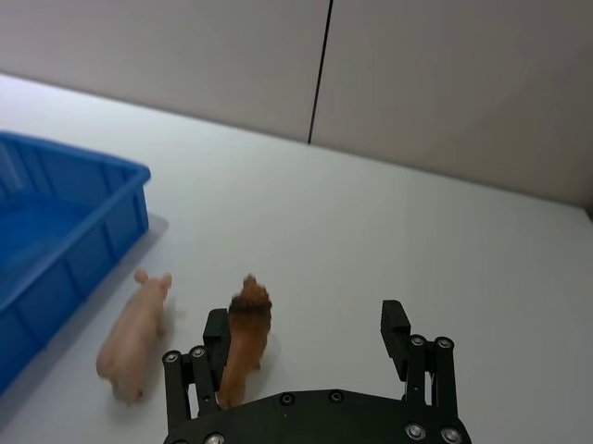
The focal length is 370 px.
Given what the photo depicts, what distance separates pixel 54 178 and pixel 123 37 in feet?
0.978

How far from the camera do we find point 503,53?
1.454ft

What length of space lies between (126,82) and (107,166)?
1.058ft

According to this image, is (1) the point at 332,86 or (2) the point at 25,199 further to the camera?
(1) the point at 332,86

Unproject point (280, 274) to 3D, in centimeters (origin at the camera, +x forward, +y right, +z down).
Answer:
(37.5, -1.5, 5.3)

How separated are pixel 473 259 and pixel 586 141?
0.238 meters

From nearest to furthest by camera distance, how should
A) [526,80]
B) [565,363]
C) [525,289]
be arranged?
[565,363] < [525,289] < [526,80]

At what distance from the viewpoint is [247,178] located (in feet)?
1.634

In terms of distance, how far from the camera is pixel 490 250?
43.8 centimetres

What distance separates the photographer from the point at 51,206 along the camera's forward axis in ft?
1.297

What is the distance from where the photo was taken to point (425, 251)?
426 millimetres

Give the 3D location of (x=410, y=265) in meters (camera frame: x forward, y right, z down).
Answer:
(0.405, 0.129, 0.048)

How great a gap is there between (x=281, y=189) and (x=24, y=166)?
289 mm

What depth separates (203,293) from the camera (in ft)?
1.129

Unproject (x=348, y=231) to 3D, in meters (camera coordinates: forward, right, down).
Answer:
(0.438, 0.065, 0.011)

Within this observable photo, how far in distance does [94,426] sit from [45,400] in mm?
42

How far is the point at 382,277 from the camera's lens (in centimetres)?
38.8

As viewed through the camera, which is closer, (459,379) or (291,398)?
(291,398)

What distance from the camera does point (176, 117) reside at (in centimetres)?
59.4

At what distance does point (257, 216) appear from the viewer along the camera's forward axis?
440 mm

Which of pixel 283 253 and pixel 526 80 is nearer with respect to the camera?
pixel 283 253

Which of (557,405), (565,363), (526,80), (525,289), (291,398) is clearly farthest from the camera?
(526,80)

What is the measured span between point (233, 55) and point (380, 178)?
282 millimetres
